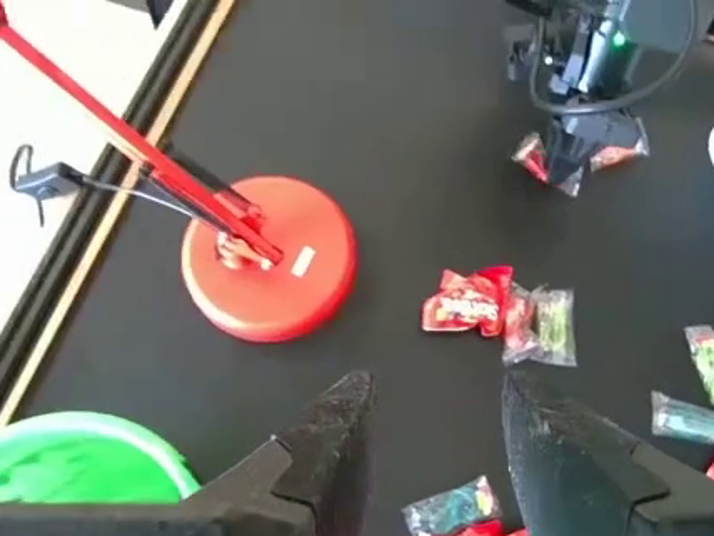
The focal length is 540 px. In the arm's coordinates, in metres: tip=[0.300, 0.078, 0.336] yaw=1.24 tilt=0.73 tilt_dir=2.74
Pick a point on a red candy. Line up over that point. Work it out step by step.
Red candy: at (464, 308)
Going straight down, the gripper lands at: (382, 489)
Error right in the picture ≈ 0.069 m
Error up in the picture ≈ 0.148 m
Picture right, in the arm's axes = (cos(yaw), sin(yaw)) = (cos(1.24), sin(1.24)) = (0.325, 0.946)
Picture up, in the arm's axes = (-sin(yaw), cos(yaw)) = (-0.946, 0.325)
Move = error right × picture right + error up × picture up = 0.069 × (0.325, 0.946) + 0.148 × (-0.946, 0.325) = (-0.118, 0.113) m
Target = tip + move = (0.300, 0.078) + (-0.118, 0.113) = (0.182, 0.191) m
Length of the move = √((-0.118)² + 0.113²) = 0.163 m
Lined up to begin with (within 0.02 m)? 0.163 ≥ 0.02, so no
